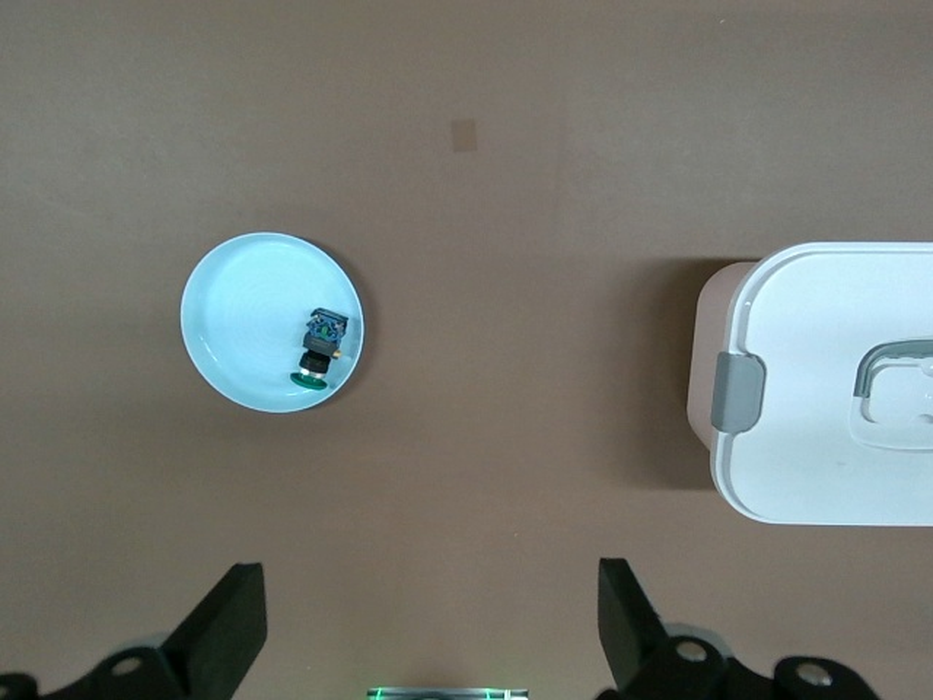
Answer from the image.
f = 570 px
The width of the light blue plate is 185 mm.
The light blue plate appears at a camera distance of 579 mm.
